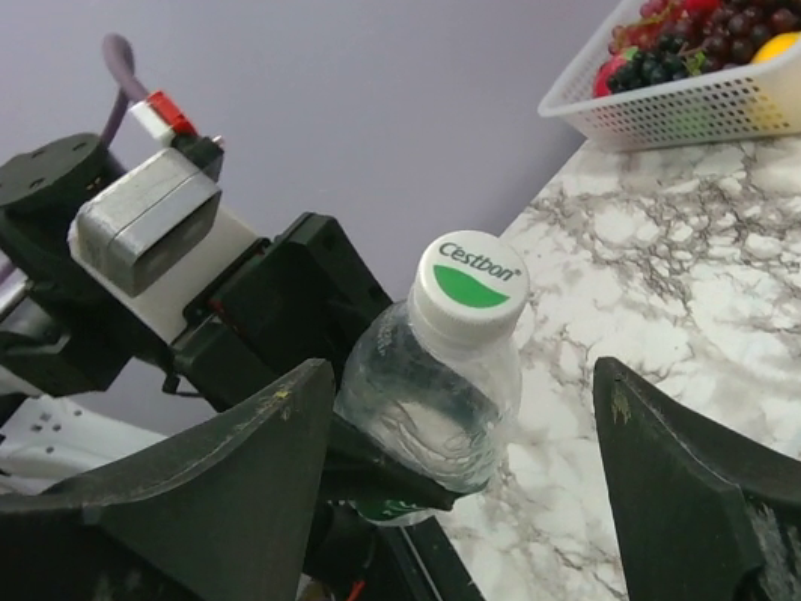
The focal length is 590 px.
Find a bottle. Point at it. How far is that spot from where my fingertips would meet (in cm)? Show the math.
Where the fingertips would meet: at (461, 373), depth: about 14.9 cm
Bottle: at (432, 374), depth: about 19.9 cm
Ahead = object depth - fingertip depth = 19.9 - 14.9 = 5.0 cm
Right of the fingertips: about -1.2 cm
Down from the fingertips: about 0.7 cm
Distance = sqrt(ahead^2 + right^2 + down^2) = sqrt(5.0^2 + (-1.2)^2 + 0.7^2) = 5.2 cm
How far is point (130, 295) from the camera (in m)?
0.208
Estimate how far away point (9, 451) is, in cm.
45.5
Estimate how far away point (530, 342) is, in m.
0.621
